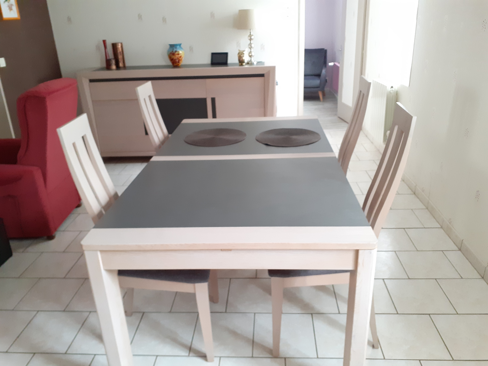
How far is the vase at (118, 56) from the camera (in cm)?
419.1
